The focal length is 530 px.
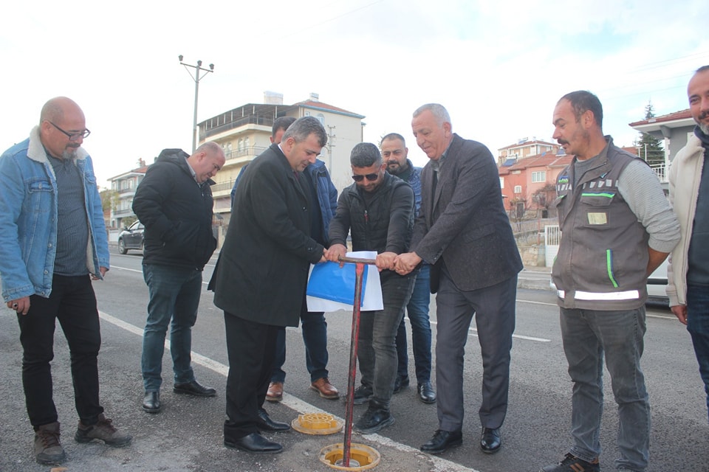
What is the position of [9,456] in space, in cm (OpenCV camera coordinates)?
(-212, 136, 327)

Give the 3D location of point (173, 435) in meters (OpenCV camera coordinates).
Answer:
(-1.24, 1.37, 3.66)

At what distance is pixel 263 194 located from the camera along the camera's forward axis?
354 centimetres

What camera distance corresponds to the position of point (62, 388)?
4.68m

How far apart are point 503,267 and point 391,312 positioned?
919mm

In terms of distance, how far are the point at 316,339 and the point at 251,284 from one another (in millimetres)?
1336

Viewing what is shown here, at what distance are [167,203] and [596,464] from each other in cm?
363

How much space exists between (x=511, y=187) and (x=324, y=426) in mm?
74174

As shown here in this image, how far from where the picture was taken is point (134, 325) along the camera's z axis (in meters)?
7.51

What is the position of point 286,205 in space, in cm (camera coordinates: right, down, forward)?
(-47, -21, 369)

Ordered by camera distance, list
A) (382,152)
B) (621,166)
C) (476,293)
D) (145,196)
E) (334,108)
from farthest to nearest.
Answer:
1. (334,108)
2. (382,152)
3. (145,196)
4. (476,293)
5. (621,166)

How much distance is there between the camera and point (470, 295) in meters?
3.64

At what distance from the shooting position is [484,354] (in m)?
3.66

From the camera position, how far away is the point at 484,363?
3664 millimetres

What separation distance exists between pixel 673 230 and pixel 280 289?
2364mm

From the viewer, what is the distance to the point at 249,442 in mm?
3381

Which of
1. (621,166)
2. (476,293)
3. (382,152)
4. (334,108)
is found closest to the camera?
(621,166)

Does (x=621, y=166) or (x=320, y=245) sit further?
(x=320, y=245)

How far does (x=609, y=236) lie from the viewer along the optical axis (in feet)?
9.77

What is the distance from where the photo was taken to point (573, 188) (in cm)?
317

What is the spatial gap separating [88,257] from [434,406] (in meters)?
2.87

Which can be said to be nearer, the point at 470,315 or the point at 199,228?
the point at 470,315
